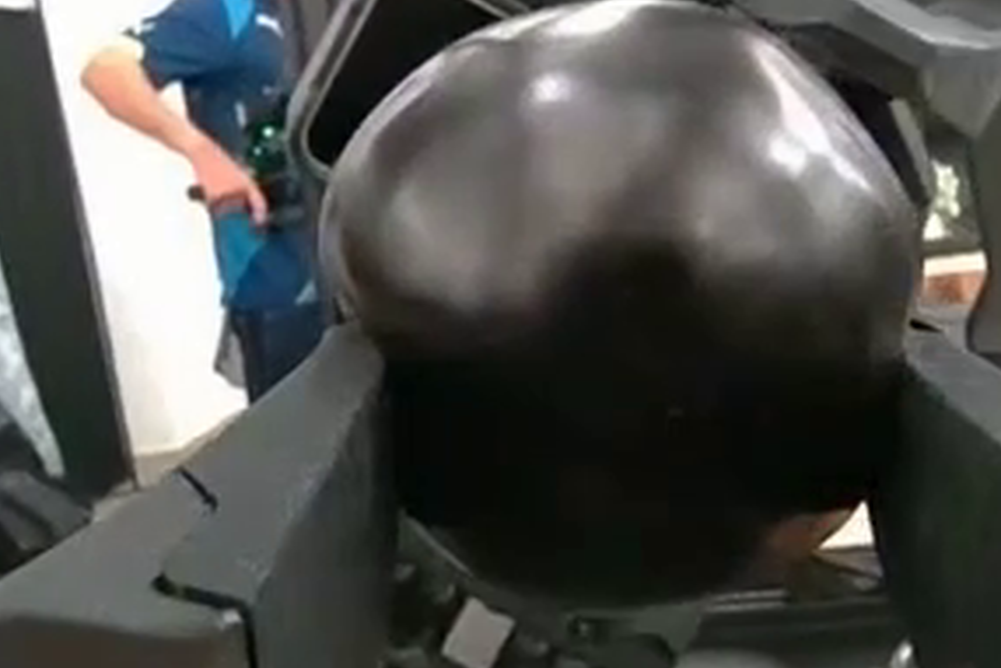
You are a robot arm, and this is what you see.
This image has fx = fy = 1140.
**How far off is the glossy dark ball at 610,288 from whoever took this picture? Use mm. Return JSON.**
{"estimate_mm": 86}

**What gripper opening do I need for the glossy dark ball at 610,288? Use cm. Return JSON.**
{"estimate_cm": 4.5}

